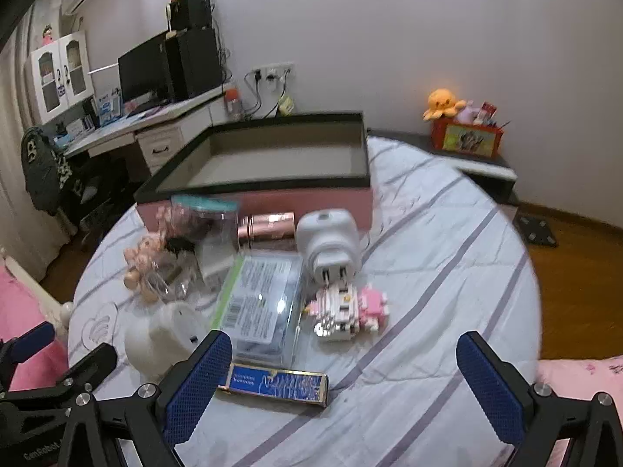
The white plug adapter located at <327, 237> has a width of 2 inches.
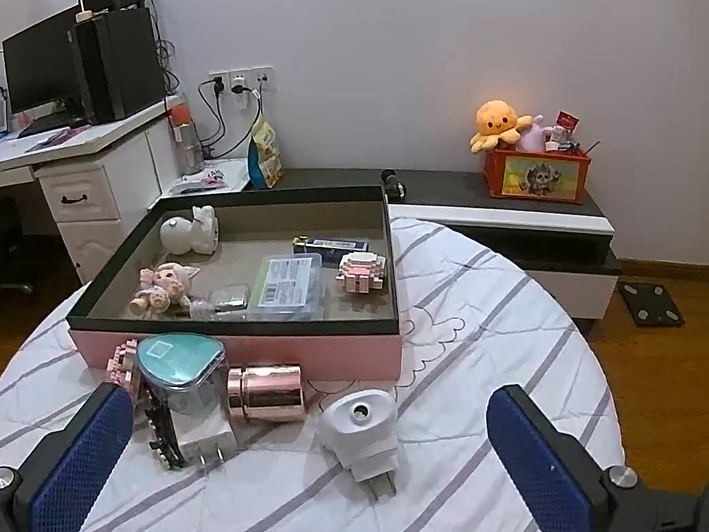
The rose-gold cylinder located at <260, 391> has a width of 2 inches.
